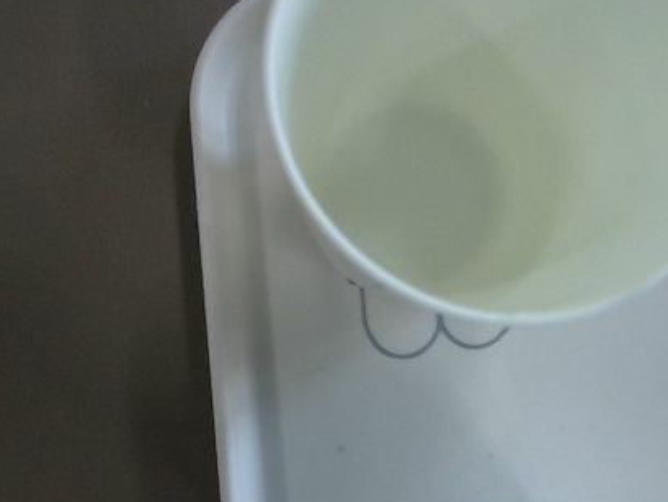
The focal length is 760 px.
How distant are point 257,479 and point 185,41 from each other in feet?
0.38

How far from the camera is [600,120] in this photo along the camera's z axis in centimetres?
16.2

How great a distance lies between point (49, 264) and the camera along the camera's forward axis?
0.20m

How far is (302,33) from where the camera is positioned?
0.15 m

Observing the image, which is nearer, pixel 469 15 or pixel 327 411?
pixel 469 15

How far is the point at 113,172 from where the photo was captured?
0.20 meters

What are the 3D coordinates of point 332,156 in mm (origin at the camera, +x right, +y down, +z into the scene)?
(0, -25, 202)

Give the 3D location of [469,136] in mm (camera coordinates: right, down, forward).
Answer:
(36, -30, 203)

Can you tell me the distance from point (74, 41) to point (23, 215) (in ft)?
0.15

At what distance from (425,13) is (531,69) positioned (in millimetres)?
28

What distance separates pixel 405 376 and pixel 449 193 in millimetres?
50

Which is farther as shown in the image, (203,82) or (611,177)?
(203,82)

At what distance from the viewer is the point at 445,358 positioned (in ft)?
0.66

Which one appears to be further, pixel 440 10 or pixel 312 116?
pixel 312 116

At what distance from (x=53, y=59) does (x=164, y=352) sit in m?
0.08

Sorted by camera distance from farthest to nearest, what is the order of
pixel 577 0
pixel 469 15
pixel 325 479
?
1. pixel 325 479
2. pixel 469 15
3. pixel 577 0

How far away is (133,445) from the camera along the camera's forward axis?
0.19 meters

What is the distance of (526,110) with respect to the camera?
0.19m

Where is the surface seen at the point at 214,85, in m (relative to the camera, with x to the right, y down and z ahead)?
(-0.030, -0.042, 0.198)

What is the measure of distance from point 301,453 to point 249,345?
0.03 meters

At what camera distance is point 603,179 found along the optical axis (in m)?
0.16

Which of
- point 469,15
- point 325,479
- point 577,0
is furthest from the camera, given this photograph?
point 325,479

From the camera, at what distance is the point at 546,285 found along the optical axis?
0.15 metres
